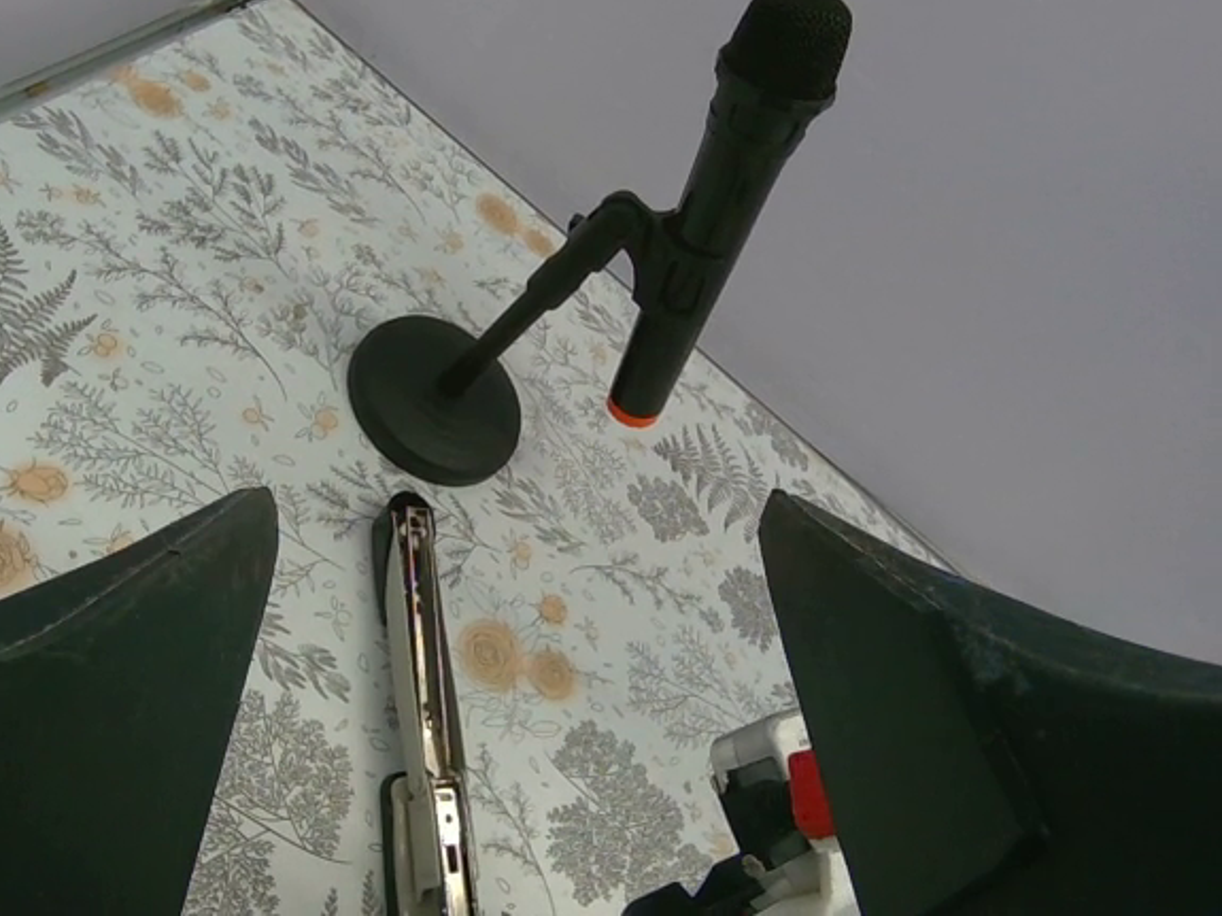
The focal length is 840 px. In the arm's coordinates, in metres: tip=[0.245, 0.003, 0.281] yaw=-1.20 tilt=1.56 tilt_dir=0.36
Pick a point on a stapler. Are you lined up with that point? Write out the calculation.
Stapler: pixel (428, 832)
Going straight down, the gripper lands at: (121, 811)
Error right in the image ~ 0.119 m
Error up in the image ~ 0.003 m
Image right, in the arm's axes = (cos(yaw), sin(yaw)) = (cos(-1.20), sin(-1.20)) = (0.362, -0.932)
Image up, in the arm's axes = (-sin(yaw), cos(yaw)) = (0.932, 0.362)
Move = error right * image right + error up * image up = 0.119 * (0.362, -0.932) + 0.003 * (0.932, 0.362) = (0.046, -0.110) m
Goal = tip + move = (0.245, 0.003) + (0.046, -0.110) = (0.291, -0.107) m
Length of the move = sqrt(0.046**2 + (-0.110)**2) = 0.119 m
Lined up (within 0.02 m)? 0.119 >= 0.02, so no
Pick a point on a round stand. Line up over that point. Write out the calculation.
Round stand: pixel (451, 443)
Going straight down, the gripper lands at: (121, 811)
Error right in the image ~ 0.119 m
Error up in the image ~ 0.215 m
Image right, in the arm's axes = (cos(yaw), sin(yaw)) = (cos(-1.20), sin(-1.20)) = (0.362, -0.932)
Image up, in the arm's axes = (-sin(yaw), cos(yaw)) = (0.932, 0.362)
Move = error right * image right + error up * image up = 0.119 * (0.362, -0.932) + 0.215 * (0.932, 0.362) = (0.243, -0.033) m
Goal = tip + move = (0.245, 0.003) + (0.243, -0.033) = (0.488, -0.030) m
Length of the move = sqrt(0.243**2 + (-0.033)**2) = 0.245 m
Lined up before the move (within 0.02 m)? 0.245 >= 0.02, so no
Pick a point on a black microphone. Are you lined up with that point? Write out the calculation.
Black microphone: pixel (778, 66)
Going straight down, the gripper lands at: (121, 811)
Error right in the image ~ 0.099 m
Error up in the image ~ 0.222 m
Image right, in the arm's axes = (cos(yaw), sin(yaw)) = (cos(-1.20), sin(-1.20)) = (0.362, -0.932)
Image up, in the arm's axes = (-sin(yaw), cos(yaw)) = (0.932, 0.362)
Move = error right * image right + error up * image up = 0.099 * (0.362, -0.932) + 0.222 * (0.932, 0.362) = (0.243, -0.012) m
Goal = tip + move = (0.245, 0.003) + (0.243, -0.012) = (0.488, -0.009) m
Length of the move = sqrt(0.243**2 + (-0.012)**2) = 0.243 m
Lined up (within 0.02 m)? 0.243 >= 0.02, so no
